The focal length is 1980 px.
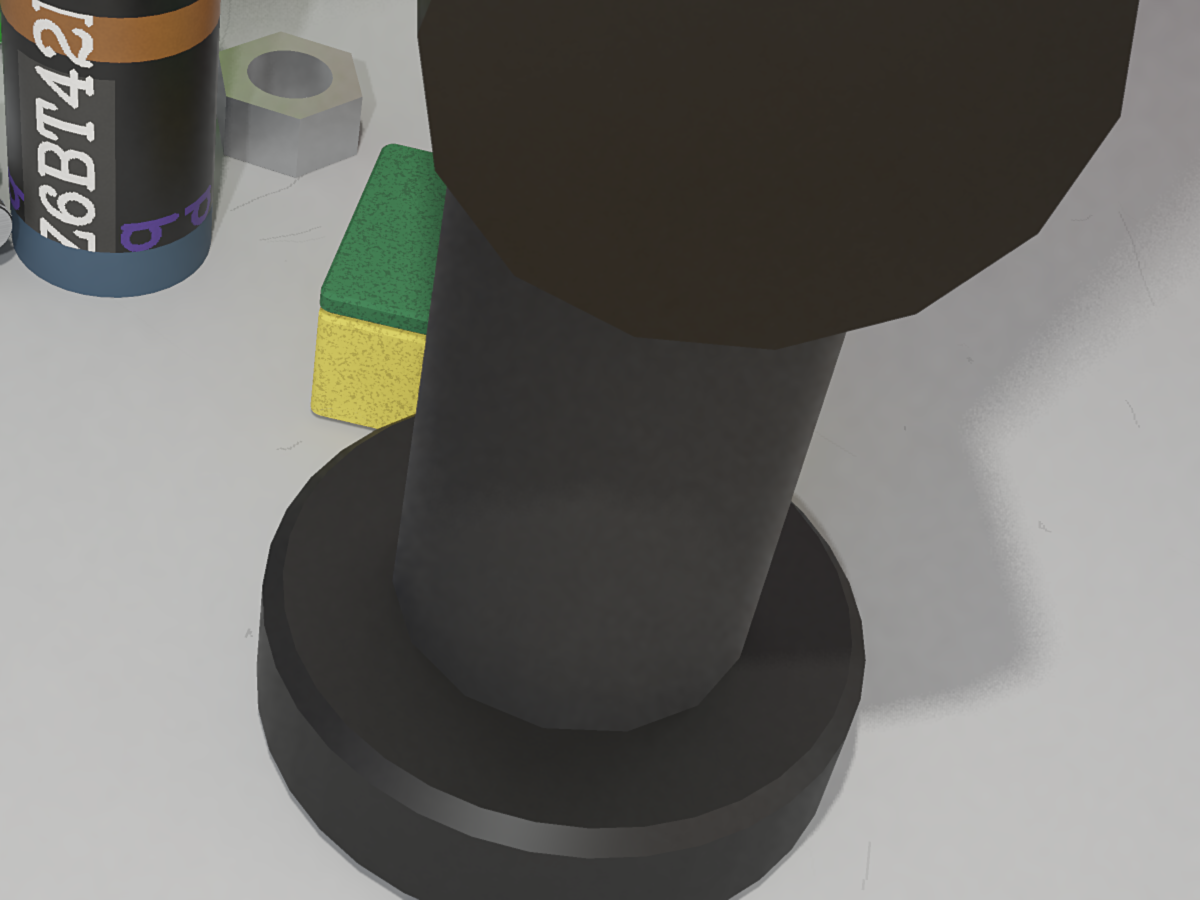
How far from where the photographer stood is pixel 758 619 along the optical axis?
0.422 meters

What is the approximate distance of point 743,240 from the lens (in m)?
0.289

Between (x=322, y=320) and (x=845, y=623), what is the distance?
0.145m

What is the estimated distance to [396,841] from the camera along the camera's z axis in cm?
38.6

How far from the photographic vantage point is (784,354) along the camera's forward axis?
33.4 cm

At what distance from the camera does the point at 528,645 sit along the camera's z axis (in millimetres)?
378

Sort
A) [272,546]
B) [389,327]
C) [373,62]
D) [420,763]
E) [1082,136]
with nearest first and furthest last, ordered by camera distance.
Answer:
1. [1082,136]
2. [420,763]
3. [272,546]
4. [389,327]
5. [373,62]

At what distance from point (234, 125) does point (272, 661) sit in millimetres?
212

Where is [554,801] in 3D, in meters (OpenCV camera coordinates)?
(-0.009, 0.067, 0.379)

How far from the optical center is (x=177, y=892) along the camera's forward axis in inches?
15.40

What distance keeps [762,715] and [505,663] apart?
57 mm

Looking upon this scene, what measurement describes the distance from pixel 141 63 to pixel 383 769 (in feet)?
0.621

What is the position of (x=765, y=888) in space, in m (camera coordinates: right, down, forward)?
(0.035, 0.092, 0.415)

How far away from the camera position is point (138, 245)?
505 mm

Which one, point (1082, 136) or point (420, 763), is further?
point (420, 763)

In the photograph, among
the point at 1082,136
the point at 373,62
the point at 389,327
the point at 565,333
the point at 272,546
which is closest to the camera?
the point at 1082,136

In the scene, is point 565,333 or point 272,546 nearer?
point 565,333

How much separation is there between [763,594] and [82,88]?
0.662 ft

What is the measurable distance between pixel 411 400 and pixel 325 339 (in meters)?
0.026

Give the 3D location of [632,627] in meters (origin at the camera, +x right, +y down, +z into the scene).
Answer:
(0.006, 0.033, 0.372)

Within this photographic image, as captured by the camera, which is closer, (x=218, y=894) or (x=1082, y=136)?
(x=1082, y=136)

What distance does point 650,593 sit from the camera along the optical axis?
0.366 meters

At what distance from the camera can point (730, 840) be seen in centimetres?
38.7
